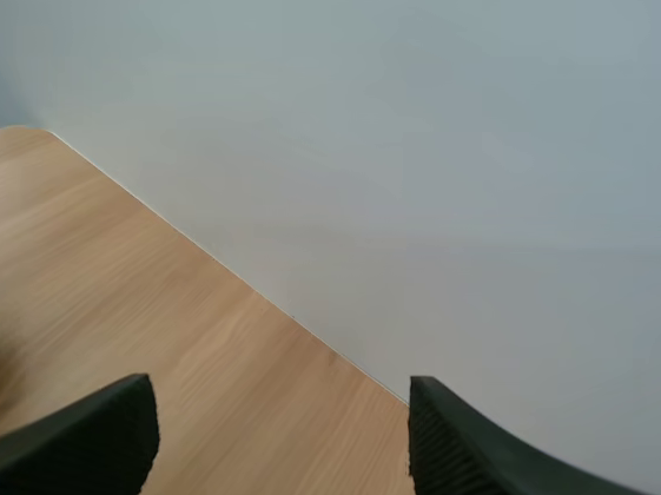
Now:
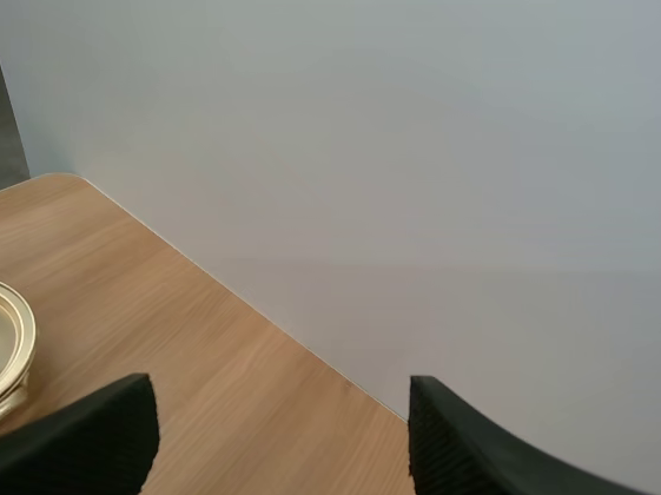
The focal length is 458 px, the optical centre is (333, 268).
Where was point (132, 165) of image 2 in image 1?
[100, 118]
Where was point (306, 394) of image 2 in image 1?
[290, 364]
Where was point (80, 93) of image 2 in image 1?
[37, 34]
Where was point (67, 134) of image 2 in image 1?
[27, 82]
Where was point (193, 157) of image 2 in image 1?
[165, 109]
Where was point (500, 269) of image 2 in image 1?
[499, 238]
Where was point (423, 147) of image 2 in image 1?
[419, 101]
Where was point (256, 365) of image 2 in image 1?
[237, 335]
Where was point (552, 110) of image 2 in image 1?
[568, 58]
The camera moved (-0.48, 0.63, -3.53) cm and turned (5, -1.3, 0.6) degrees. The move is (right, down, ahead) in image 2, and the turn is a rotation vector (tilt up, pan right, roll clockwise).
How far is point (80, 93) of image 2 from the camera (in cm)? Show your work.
In image 1: (37, 34)
Lens distortion: small
With the camera's turn undone = (37, 34) rotated by (-5, 1.3, -0.6) degrees = (60, 88)
Shift in x = 60 - 80 = -20 px
Pixels from centre = 60 - 333 = -273 px
Depth = (focal length × move right - pixels from centre × move ahead) / shift = (458 × (-0.48) - (-273) × (-3.53)) / (-20) = (-219.84 - 963.69) / (-20) = -1183.53 / (-20) = 59.2 cm
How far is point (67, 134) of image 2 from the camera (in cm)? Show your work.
In image 1: (27, 82)
Lens distortion: small
With the camera's turn undone = (27, 82) rotated by (-5, 1.3, -0.6) degrees = (49, 132)
Shift in x = 49 - 67 = -18 px
Pixels from centre = 49 - 333 = -284 px
Depth = (focal length × move right - pixels from centre × move ahead) / shift = (458 × (-0.48) - (-284) × (-3.53)) / (-18) = (-219.84 - 1002.52) / (-18) = -1222.36 / (-18) = 67.9 cm
